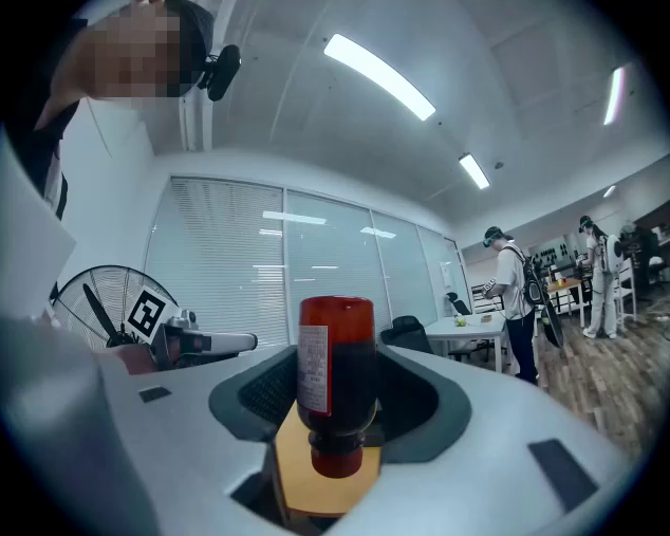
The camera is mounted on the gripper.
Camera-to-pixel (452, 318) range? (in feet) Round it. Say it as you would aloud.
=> Six feet.
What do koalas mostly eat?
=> Koalas mostly eat eucalyptus leaves.
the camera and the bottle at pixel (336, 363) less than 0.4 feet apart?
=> Yes.
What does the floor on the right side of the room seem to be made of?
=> It looks like wood or wood-style planks.
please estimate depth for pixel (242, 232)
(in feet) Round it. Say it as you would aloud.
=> Four feet.
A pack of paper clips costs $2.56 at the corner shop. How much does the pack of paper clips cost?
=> The pack of paper clips costs $2.56.
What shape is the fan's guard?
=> Round
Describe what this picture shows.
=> A wide-angle view from a gripper shows an upside-down reddish-brown bottle with dark contents close to the camera, in a bright office-like room with people, a fan, tables and windows with blinds.
